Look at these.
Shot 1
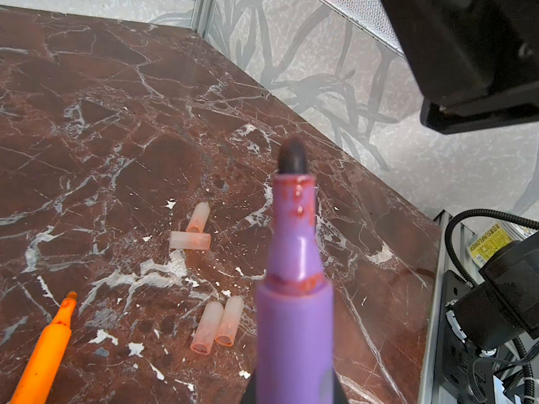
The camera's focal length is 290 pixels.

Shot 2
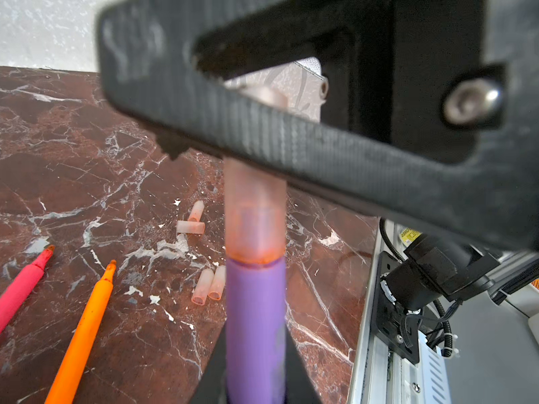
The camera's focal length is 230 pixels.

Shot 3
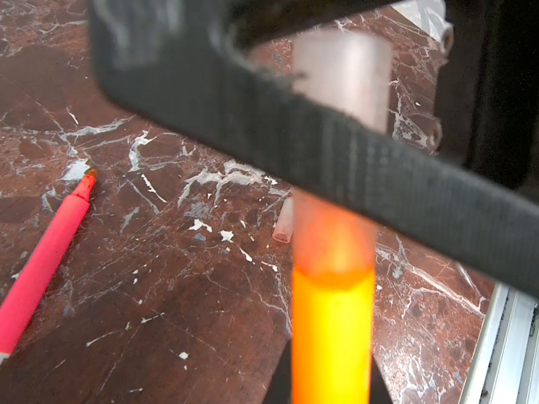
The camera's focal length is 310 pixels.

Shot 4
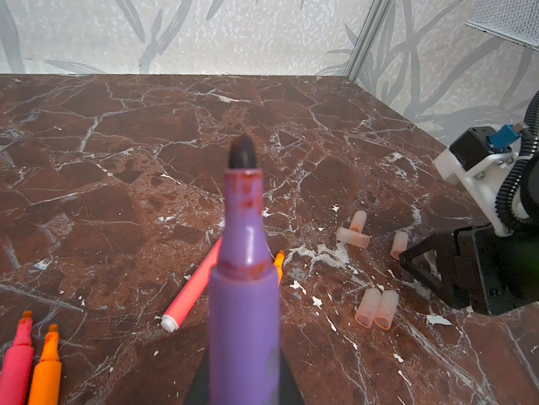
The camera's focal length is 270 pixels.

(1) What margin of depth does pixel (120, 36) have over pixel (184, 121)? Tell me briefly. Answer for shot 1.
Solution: Pixel (120, 36) is farther by 9.8 cm.
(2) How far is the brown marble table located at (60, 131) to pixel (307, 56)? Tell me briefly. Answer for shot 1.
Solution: About 51.7 cm.
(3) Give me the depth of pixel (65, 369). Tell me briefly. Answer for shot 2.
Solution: 15.8 cm or so.
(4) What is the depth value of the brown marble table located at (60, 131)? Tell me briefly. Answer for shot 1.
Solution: That's 33.4 cm.
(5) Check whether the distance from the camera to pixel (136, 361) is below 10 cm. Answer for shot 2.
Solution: No
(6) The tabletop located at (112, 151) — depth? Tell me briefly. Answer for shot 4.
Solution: Roughly 33.1 cm.
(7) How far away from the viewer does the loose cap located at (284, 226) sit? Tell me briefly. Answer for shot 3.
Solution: The loose cap located at (284, 226) sits about 27.5 cm away.
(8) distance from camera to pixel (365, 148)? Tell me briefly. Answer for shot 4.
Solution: Its depth is about 51.9 cm.
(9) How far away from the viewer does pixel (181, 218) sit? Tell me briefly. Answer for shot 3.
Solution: Estimated at 26.8 cm.
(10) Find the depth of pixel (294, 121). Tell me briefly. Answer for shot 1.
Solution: Close to 61.1 cm.
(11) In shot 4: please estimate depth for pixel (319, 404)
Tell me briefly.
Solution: About 20.8 cm from the camera.
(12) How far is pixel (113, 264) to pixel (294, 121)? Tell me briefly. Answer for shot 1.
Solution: That's roughly 44.9 cm.
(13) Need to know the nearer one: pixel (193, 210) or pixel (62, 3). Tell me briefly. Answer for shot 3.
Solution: Pixel (193, 210) is closer to the camera.
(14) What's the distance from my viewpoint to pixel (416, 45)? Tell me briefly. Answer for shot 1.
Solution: Maybe 8.0 cm.
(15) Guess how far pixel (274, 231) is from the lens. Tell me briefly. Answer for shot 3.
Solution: 26.8 cm or so.
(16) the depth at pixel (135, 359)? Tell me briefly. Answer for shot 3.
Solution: Roughly 21.9 cm from the viewpoint.
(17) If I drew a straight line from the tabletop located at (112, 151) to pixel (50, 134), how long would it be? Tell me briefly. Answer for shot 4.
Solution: Somewhere around 8.3 cm.
